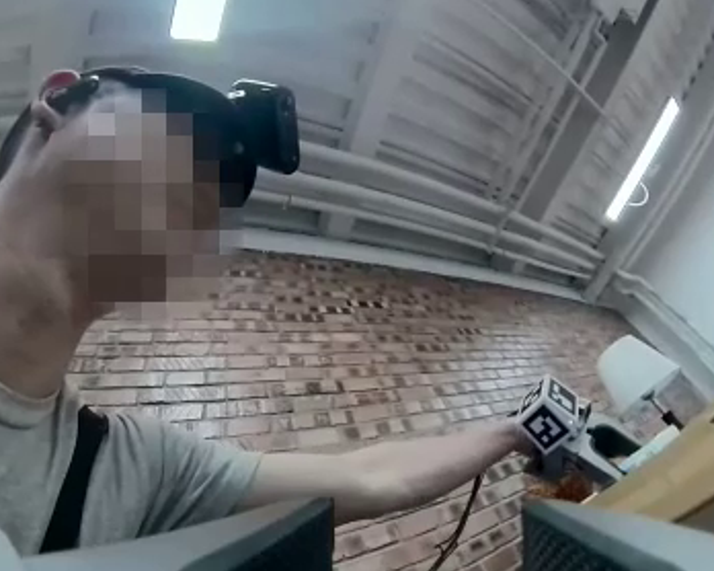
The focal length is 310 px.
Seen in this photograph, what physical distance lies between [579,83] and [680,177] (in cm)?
161.5

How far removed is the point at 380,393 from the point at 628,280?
11.271ft

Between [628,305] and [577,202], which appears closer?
[577,202]

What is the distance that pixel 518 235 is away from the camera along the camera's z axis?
2.13 m

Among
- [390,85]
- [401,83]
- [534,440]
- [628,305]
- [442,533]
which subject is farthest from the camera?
[628,305]

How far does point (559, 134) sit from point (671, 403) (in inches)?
94.65

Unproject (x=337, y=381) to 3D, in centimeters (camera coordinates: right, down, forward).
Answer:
(-6.6, 29.2, 93.6)

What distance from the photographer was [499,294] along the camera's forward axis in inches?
80.30

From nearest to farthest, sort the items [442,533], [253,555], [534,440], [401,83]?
[253,555]
[534,440]
[442,533]
[401,83]

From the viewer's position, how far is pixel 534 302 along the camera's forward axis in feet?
7.14

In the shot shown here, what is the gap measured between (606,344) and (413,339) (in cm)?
200.3

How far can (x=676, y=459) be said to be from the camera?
17.7cm

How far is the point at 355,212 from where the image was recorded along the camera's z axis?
170.0cm

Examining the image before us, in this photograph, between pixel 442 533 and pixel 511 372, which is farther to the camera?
pixel 511 372

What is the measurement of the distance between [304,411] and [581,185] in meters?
3.07

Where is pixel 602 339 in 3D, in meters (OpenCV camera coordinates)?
(2.038, 0.378, 2.066)

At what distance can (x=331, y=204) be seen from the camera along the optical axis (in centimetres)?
164.6

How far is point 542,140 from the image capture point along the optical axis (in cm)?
211.5

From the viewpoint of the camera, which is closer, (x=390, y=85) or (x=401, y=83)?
(x=390, y=85)

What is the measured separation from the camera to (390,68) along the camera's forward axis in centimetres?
148.8

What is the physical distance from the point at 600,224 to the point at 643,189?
605 mm

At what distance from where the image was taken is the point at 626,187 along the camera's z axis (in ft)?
6.61

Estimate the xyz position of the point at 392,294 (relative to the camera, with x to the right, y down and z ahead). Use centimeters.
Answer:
(17.4, 4.3, 152.0)
